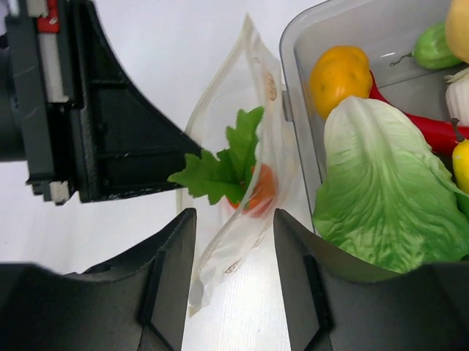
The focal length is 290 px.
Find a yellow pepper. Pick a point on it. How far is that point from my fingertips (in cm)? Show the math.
Where the fingertips would meet: pixel (234, 216), depth: about 14.9 cm
Yellow pepper: pixel (341, 74), depth: about 29.5 cm
Forward = object depth - fingertip depth = 29.5 - 14.9 = 14.6 cm
Right of the fingertips: about 10.9 cm
Down from the fingertips: about -12.7 cm
Total distance = sqrt(forward^2 + right^2 + down^2) = sqrt(14.6^2 + 10.9^2 + (-12.7)^2) = 22.2 cm
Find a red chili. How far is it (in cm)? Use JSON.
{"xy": [438, 131], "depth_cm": 26.8}
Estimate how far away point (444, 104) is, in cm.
31.0
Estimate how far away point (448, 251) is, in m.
0.20
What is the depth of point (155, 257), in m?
0.09
